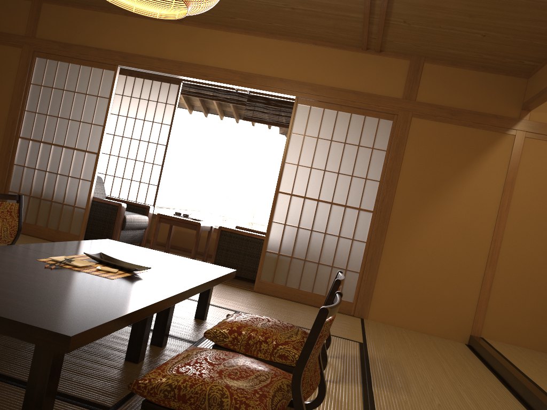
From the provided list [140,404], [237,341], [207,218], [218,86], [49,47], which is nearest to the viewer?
[140,404]

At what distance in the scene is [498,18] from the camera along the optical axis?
133 inches

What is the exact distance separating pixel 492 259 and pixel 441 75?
175 cm

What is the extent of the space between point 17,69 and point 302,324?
13.4ft

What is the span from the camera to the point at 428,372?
10.2ft

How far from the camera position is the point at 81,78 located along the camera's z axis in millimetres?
8512

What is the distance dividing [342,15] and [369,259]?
2.15m

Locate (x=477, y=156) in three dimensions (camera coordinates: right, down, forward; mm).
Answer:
(1861, -531, 4313)

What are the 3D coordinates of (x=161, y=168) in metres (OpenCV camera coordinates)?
(-1.55, -0.63, 6.58)

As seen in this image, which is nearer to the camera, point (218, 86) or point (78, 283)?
point (78, 283)

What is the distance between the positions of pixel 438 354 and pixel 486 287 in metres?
0.99

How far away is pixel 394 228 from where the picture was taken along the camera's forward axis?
442cm

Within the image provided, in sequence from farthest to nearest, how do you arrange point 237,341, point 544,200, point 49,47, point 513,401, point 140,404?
1. point 49,47
2. point 544,200
3. point 513,401
4. point 237,341
5. point 140,404

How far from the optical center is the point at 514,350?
3.99 metres

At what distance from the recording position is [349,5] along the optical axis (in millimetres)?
3669

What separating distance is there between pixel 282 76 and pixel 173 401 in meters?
3.57

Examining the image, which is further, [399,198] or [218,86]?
[218,86]

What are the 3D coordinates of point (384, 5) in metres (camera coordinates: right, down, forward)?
(0.82, -1.55, 3.51)

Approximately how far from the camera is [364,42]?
429 centimetres

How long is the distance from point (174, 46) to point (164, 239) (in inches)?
108

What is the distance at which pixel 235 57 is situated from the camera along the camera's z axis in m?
4.70

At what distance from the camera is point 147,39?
486 centimetres

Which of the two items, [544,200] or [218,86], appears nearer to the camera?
[544,200]
